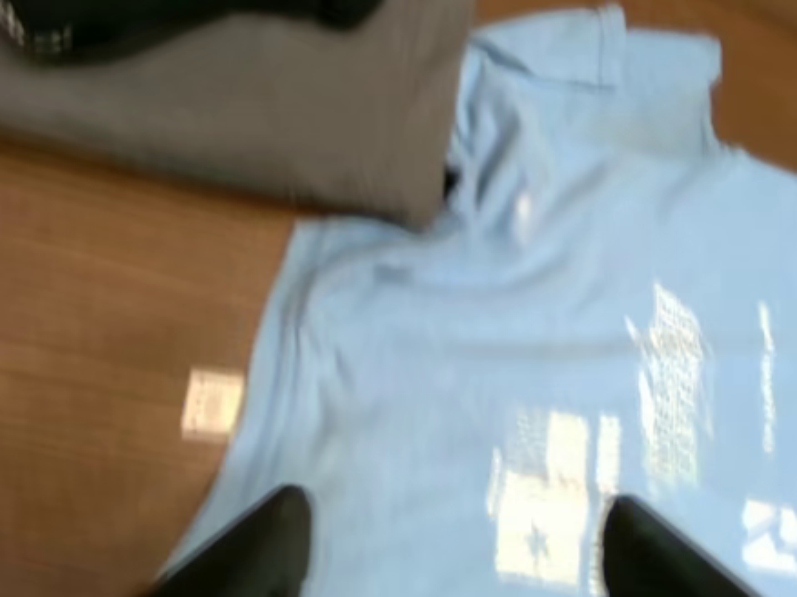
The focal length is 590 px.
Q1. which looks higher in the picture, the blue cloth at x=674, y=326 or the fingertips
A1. the blue cloth at x=674, y=326

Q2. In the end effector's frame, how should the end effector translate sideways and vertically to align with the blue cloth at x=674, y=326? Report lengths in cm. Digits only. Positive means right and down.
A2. 13.4, 10.2

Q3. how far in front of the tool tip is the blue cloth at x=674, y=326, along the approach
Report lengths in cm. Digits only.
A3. 25.7

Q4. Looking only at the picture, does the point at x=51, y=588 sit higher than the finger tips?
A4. no

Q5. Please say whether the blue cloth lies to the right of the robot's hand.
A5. yes

